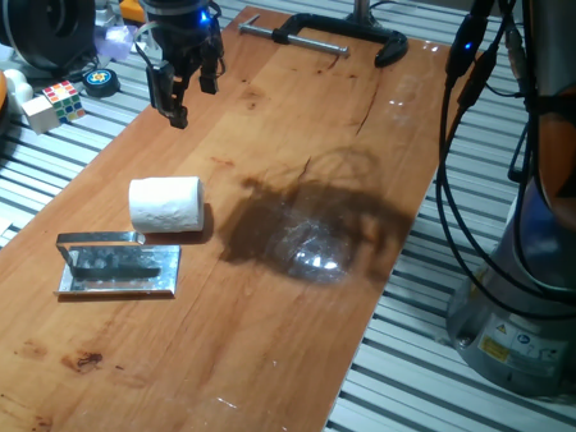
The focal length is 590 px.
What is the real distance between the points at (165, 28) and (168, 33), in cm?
0.7
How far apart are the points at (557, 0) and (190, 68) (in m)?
0.444
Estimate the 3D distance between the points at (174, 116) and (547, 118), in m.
0.467
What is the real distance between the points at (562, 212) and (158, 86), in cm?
48.6
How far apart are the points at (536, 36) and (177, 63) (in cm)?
42.5
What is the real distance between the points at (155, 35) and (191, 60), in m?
0.054
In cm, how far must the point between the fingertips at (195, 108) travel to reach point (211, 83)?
4.4
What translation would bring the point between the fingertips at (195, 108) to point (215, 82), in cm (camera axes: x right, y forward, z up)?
2.9, 0.6, 3.8
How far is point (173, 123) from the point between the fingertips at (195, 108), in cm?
5.3
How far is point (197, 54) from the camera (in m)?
0.773
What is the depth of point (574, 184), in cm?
49.2
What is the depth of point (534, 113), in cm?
51.3
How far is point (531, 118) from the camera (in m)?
0.518
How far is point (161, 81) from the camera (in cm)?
72.6
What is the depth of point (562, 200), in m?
0.506
